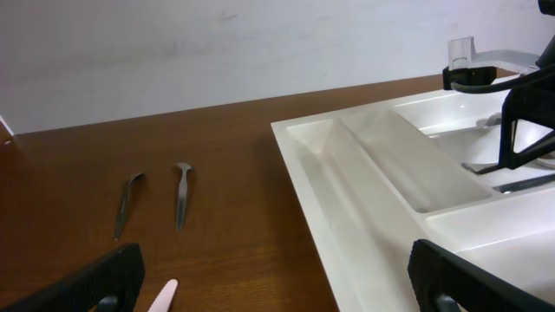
How far must the end effector move forward until its tips are level with the metal utensil at (140, 174)? Answer in a sentence.

The axial distance from the jaws to the metal utensil at (140, 174) is 29.8 cm.

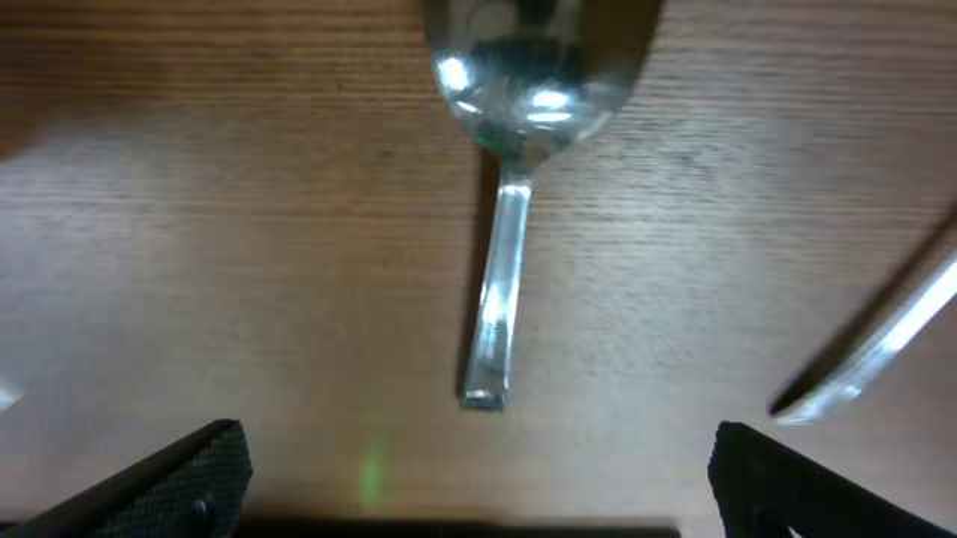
How far must the end effector move forward until its tips are level with the spoon at (536, 59)? Answer in a sentence.

The axial distance from the jaws to the spoon at (536, 59) is 2.3 cm.

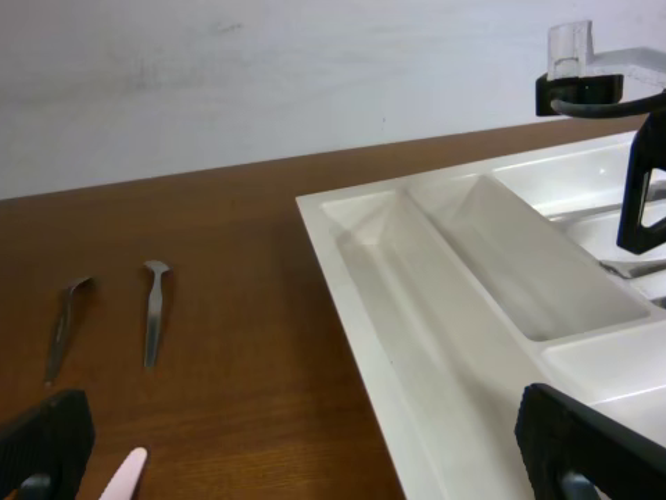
How far must the end effector move forward until its tips are level with the metal utensil at (160, 268)? Answer in a sentence.

The axial distance from the jaws to the metal utensil at (160, 268) is 30.4 cm.

